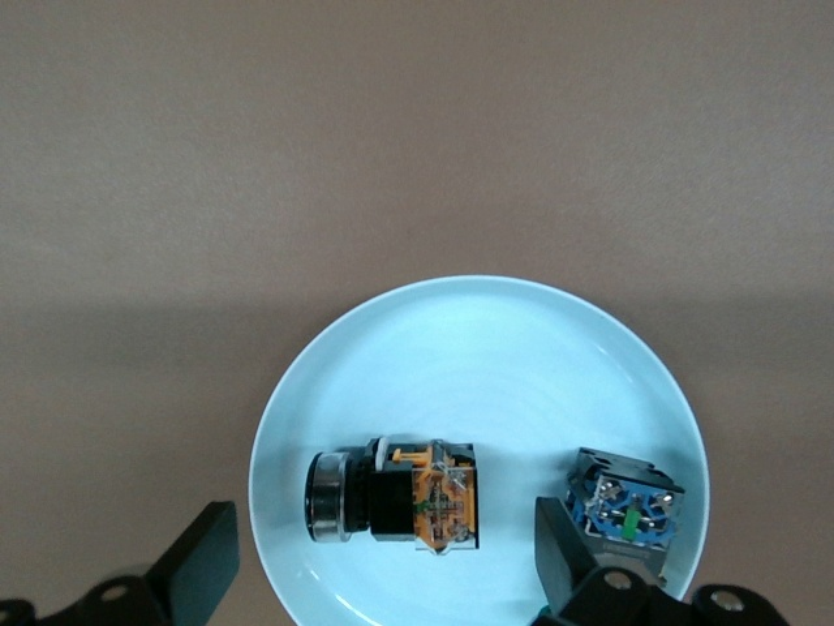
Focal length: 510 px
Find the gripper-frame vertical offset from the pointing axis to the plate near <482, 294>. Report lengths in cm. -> up 6.9 cm
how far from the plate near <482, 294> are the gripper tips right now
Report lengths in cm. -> 8.7 cm
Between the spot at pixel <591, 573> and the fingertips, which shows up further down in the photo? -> the spot at pixel <591, 573>
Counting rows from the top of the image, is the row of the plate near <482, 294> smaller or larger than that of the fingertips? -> smaller
